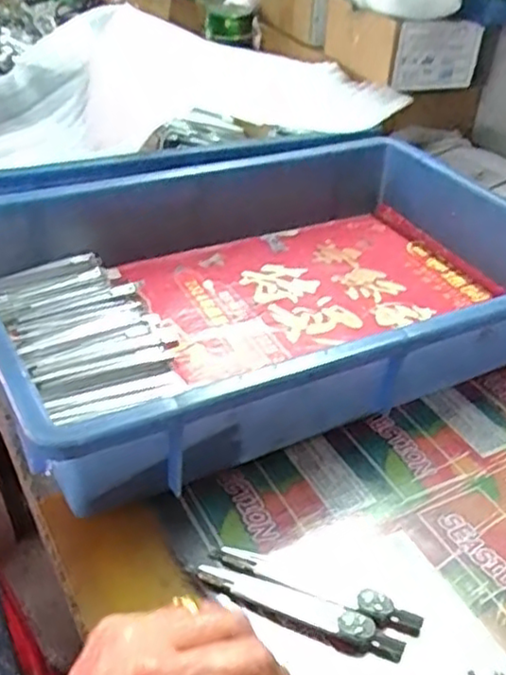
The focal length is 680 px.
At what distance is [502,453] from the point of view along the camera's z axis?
434 millimetres

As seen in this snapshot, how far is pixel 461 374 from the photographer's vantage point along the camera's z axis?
1.575 ft

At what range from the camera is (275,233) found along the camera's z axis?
65.7cm

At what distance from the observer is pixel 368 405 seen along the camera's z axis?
436mm

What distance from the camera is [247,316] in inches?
21.63

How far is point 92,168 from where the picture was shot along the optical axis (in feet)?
1.931

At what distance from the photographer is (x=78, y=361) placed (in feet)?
1.512

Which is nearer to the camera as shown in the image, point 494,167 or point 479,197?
point 479,197

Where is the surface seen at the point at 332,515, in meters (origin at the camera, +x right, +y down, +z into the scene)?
(0.046, 0.104, 0.389)

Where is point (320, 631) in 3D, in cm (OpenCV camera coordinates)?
(3.3, 14.4, 32.6)

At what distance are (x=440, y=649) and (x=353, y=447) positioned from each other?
0.137 m

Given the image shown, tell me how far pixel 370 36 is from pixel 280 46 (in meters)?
0.199

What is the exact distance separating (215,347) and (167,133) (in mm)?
238

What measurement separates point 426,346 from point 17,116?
0.609 metres

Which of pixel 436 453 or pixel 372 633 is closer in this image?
pixel 372 633

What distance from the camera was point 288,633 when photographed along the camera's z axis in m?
0.327

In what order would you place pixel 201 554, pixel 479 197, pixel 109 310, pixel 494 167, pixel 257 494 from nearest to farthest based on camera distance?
pixel 201 554 → pixel 257 494 → pixel 109 310 → pixel 479 197 → pixel 494 167

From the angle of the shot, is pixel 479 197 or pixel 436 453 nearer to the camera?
pixel 436 453

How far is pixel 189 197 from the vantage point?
599 millimetres

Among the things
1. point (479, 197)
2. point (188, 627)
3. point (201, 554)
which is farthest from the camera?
point (479, 197)

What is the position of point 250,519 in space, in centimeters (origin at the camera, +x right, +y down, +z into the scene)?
(-0.2, 10.4, 38.4)

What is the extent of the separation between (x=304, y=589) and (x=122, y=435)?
122 mm

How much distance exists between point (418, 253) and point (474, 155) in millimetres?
201
